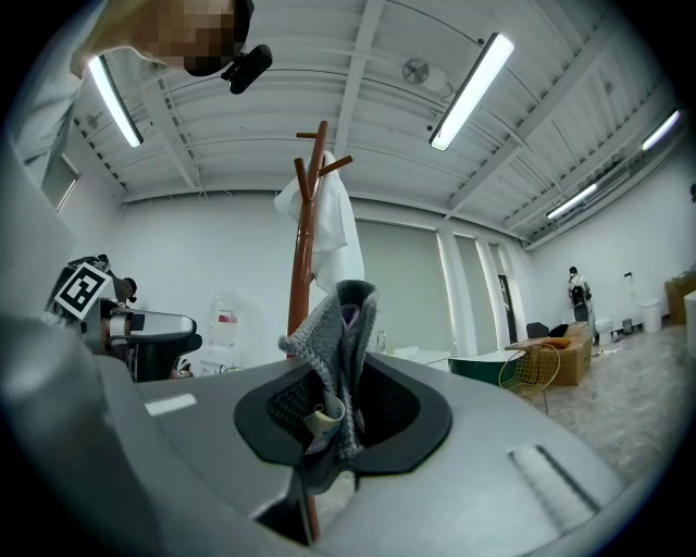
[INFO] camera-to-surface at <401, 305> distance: 1.8 m
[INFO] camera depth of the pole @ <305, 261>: 0.3 m
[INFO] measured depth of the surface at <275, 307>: 1.5 m
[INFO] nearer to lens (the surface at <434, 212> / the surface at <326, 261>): the surface at <326, 261>
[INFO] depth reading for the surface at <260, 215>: 1.8 m
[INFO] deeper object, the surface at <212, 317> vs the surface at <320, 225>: the surface at <212, 317>
